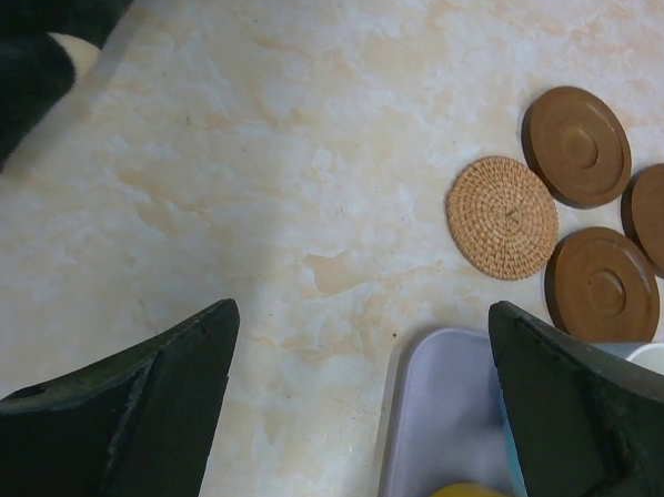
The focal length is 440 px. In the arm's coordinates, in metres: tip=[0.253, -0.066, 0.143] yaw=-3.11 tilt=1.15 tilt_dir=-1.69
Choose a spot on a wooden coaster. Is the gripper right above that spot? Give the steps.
Wooden coaster: pixel (575, 145)
Going straight down, the gripper lands at: (300, 339)
Error right in the image ≈ 0.227 m
Error up in the image ≈ 0.166 m
Image right, in the arm's axes = (cos(yaw), sin(yaw)) = (cos(-3.11), sin(-3.11)) = (-1.000, -0.032)
Image up, in the arm's axes = (-sin(yaw), cos(yaw)) = (0.032, -1.000)
Move = error right × image right + error up × image up = 0.227 × (-1.000, -0.032) + 0.166 × (0.032, -1.000) = (-0.222, -0.173) m
Target = tip + move = (0.253, -0.066) + (-0.222, -0.173) = (0.031, -0.239) m
Length of the move = √((-0.222)² + (-0.173)²) = 0.281 m
Lined up (within 0.02 m)? 0.281 ≥ 0.02, so no
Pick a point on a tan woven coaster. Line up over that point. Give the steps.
Tan woven coaster: pixel (502, 214)
Going straight down, the gripper lands at: (300, 339)
Error right in the image ≈ 0.149 m
Error up in the image ≈ 0.096 m
Image right, in the arm's axes = (cos(yaw), sin(yaw)) = (cos(-3.11), sin(-3.11)) = (-1.000, -0.032)
Image up, in the arm's axes = (-sin(yaw), cos(yaw)) = (0.032, -1.000)
Move = error right × image right + error up × image up = 0.149 × (-1.000, -0.032) + 0.096 × (0.032, -1.000) = (-0.146, -0.101) m
Target = tip + move = (0.253, -0.066) + (-0.146, -0.101) = (0.107, -0.167) m
Length of the move = √((-0.146)² + (-0.101)²) = 0.178 m
Lined up before moving (within 0.02 m)? 0.178 ≥ 0.02, so no
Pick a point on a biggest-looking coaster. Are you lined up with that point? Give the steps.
Biggest-looking coaster: pixel (601, 283)
Going straight down, the gripper lands at: (300, 339)
Error right in the image ≈ 0.242 m
Error up in the image ≈ 0.049 m
Image right, in the arm's axes = (cos(yaw), sin(yaw)) = (cos(-3.11), sin(-3.11)) = (-1.000, -0.032)
Image up, in the arm's axes = (-sin(yaw), cos(yaw)) = (0.032, -1.000)
Move = error right × image right + error up × image up = 0.242 × (-1.000, -0.032) + 0.049 × (0.032, -1.000) = (-0.240, -0.057) m
Target = tip + move = (0.253, -0.066) + (-0.240, -0.057) = (0.013, -0.123) m
Length of the move = √((-0.240)² + (-0.057)²) = 0.247 m
Lined up (within 0.02 m)? 0.247 ≥ 0.02, so no
